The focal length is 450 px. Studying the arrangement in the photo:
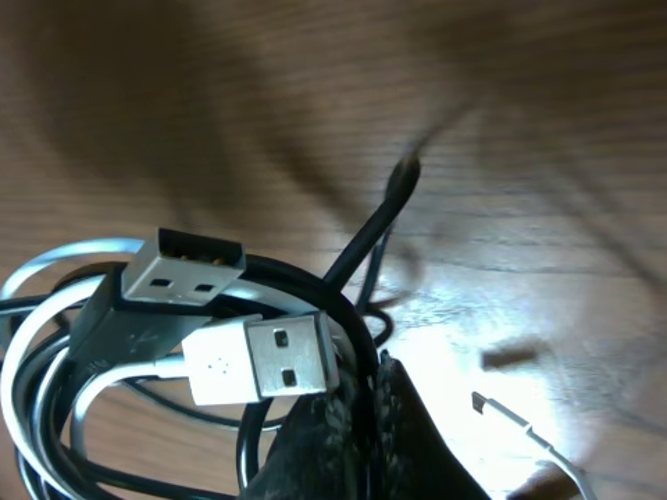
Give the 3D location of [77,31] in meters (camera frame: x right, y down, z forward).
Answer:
(-0.115, -0.098, 0.204)

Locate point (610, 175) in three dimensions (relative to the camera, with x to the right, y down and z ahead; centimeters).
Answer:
(8.6, -2.3, 13.6)

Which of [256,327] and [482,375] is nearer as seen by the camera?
[256,327]

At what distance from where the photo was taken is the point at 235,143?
0.187m

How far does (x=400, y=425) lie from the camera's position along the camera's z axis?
0.069m

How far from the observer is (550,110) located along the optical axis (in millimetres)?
138

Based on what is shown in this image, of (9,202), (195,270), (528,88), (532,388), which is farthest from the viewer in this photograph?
(9,202)

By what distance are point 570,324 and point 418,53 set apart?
0.349 feet

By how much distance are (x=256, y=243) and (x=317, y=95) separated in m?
0.068

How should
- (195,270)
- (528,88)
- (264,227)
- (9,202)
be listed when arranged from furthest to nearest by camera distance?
(9,202) → (264,227) → (528,88) → (195,270)

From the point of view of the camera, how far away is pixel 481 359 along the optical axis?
0.170 meters

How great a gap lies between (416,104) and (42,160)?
19.6 cm

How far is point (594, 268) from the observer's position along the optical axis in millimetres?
145

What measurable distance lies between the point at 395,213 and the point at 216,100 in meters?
0.089

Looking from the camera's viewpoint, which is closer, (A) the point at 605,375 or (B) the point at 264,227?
(A) the point at 605,375

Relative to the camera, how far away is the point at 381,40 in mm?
153

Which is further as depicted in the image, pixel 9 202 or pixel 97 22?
pixel 9 202

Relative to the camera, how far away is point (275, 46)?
168mm

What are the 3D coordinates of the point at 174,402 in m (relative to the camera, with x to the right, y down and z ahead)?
(-0.086, 0.082, 0.247)

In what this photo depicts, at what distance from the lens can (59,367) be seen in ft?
0.407

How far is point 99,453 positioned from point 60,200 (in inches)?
6.42

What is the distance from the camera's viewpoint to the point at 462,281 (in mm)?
165

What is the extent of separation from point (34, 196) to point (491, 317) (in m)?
0.240
